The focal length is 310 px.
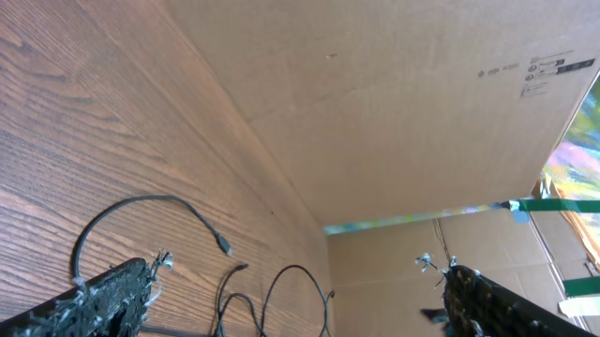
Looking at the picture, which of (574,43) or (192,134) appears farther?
(574,43)

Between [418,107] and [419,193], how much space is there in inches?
17.04

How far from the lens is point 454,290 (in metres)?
0.090

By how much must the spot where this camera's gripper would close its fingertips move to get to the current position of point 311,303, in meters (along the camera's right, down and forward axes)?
(0.032, 0.354, 0.780)

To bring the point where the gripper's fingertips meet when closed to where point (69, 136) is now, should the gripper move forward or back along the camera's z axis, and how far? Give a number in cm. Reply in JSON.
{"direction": "forward", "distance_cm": 18.2}

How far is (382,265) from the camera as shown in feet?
3.829

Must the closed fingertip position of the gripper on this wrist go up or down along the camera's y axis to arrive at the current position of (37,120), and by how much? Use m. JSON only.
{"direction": "up", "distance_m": 0.075}

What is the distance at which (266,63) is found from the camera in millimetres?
592

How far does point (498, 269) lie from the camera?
1.037 metres

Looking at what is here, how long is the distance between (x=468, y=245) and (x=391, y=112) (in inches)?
27.31

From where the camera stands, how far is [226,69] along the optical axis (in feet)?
1.958

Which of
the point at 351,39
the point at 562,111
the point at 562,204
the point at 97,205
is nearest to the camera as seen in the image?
the point at 97,205

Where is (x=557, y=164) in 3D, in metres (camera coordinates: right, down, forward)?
(0.984, -0.020, 1.156)

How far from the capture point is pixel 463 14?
52.6 cm

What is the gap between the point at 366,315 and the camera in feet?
3.579

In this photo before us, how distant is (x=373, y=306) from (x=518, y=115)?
2.543 ft

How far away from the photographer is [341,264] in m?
1.217

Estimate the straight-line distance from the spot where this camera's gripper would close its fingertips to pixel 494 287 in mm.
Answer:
53

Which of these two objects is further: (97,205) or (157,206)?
(157,206)

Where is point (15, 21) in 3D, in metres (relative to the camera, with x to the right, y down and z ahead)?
(-0.238, -0.124, 0.253)

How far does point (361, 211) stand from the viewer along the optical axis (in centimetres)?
114.8

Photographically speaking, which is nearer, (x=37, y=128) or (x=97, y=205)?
(x=37, y=128)

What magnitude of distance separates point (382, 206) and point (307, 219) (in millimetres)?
293

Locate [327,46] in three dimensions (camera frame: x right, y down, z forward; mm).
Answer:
(50, -230, 568)

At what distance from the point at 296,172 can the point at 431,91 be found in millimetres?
428

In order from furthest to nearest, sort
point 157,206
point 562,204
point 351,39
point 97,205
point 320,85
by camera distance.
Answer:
point 562,204 → point 320,85 → point 351,39 → point 157,206 → point 97,205

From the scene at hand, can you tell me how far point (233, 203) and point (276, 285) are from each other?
230mm
